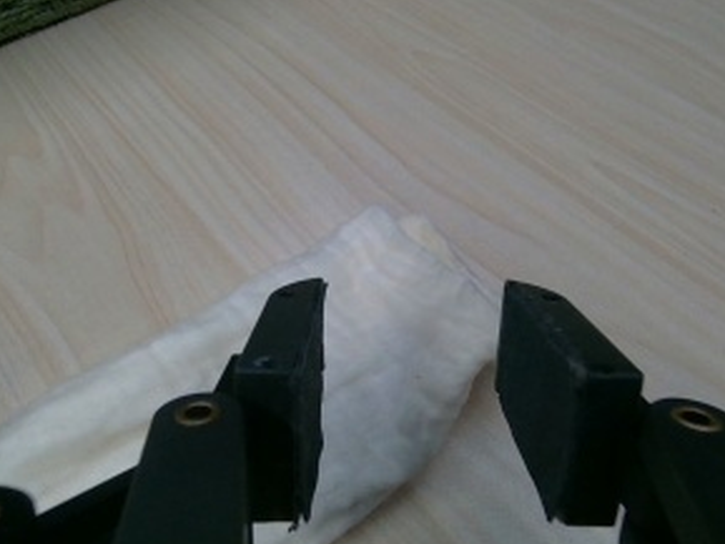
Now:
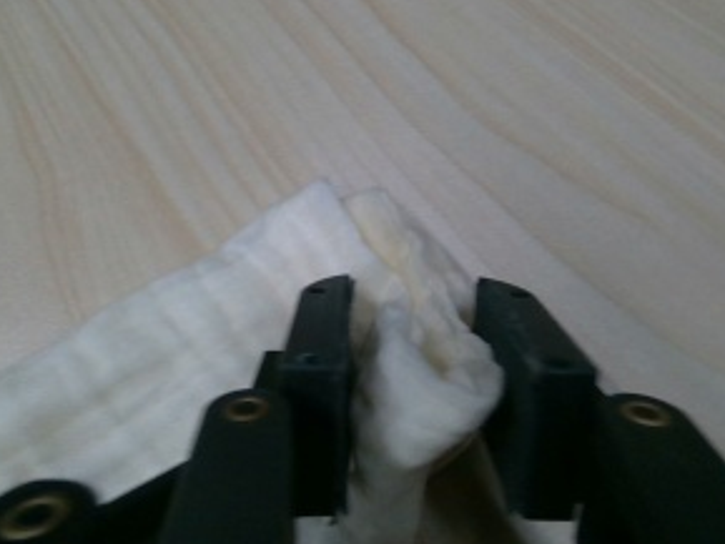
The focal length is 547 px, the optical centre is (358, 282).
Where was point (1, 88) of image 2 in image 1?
[84, 173]
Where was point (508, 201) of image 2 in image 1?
[447, 233]
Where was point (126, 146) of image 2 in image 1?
[184, 209]
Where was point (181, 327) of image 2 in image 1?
[239, 321]
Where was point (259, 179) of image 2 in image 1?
[281, 226]
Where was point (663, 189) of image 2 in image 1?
[544, 221]
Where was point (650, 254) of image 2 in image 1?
[539, 261]
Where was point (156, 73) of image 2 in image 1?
[199, 160]
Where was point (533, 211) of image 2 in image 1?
[464, 239]
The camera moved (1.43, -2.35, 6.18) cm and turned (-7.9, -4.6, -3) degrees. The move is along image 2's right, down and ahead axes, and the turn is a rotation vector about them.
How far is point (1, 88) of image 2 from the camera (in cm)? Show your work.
In image 1: (84, 173)
Lens distortion: small
With the camera's turn undone = (84, 173) rotated by (7.9, 4.6, 3) degrees = (136, 84)
Shift in x = 136 - 1 = 135 px
Pixels from centre = 136 - 358 = -222 px
Depth = (focal length * move right - pixels from centre * move ahead) / shift = (547 * 1.43 - (-222) * 6.18) / 135 = (782.21 - (-1371.96)) / 135 = 2154.17 / 135 = 16.0 cm
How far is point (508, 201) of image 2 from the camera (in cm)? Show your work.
In image 1: (447, 233)
Lens distortion: small
With the camera's turn undone = (447, 233) rotated by (7.9, 4.6, 3) degrees = (500, 160)
Shift in y = 160 - 201 = -41 px
Pixels from centre = 160 - 282 = -122 px
Depth = (focal length * move down - pixels from centre * move ahead) / shift = (547 * (-2.35) - (-122) * 6.18) / (-41) = (-1285.45 - (-753.96)) / (-41) = -531.49 / (-41) = 13.0 cm
